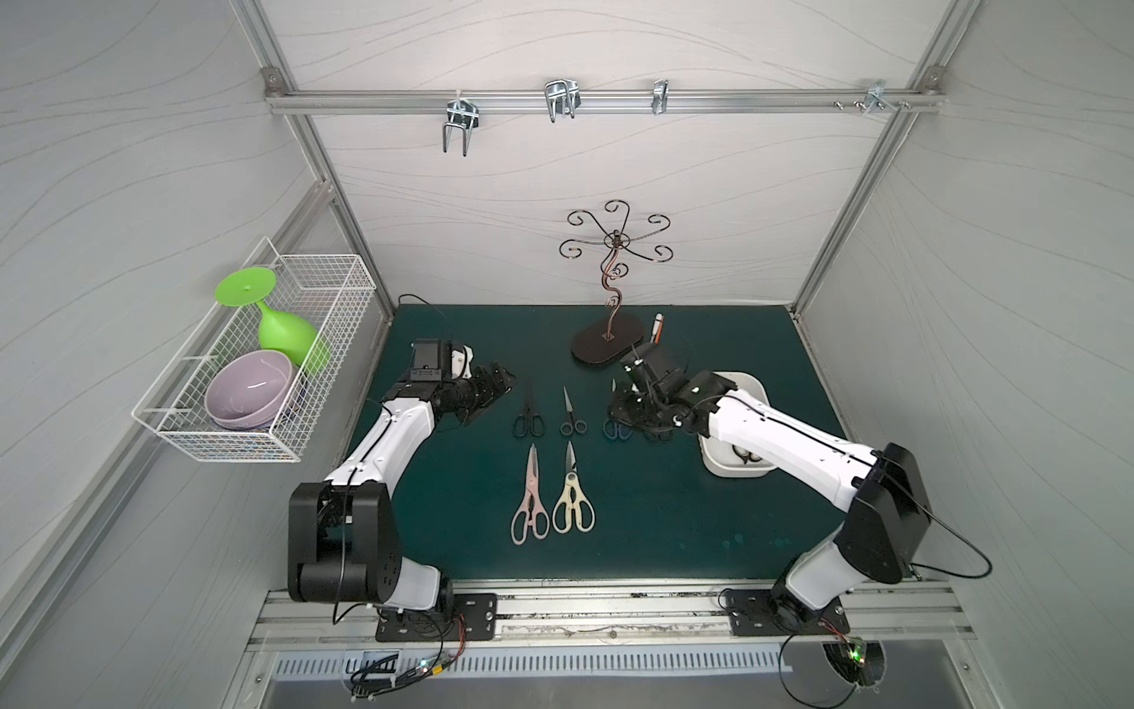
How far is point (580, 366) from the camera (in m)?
1.118
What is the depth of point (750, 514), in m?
0.874
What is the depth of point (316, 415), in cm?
64.0
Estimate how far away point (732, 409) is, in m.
0.550
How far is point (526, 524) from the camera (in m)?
0.854
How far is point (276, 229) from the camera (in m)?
0.816
